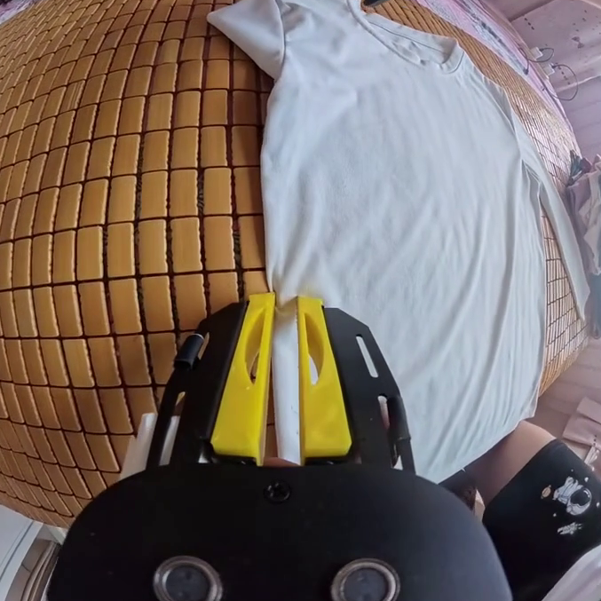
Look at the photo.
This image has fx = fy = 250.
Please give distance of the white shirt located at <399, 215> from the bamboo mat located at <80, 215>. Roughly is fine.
30 centimetres
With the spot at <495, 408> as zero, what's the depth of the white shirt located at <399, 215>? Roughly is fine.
-8 centimetres
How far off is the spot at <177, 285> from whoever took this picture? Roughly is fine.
18 centimetres
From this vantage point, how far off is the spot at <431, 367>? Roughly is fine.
26 centimetres
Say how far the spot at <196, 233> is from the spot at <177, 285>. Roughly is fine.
4 centimetres
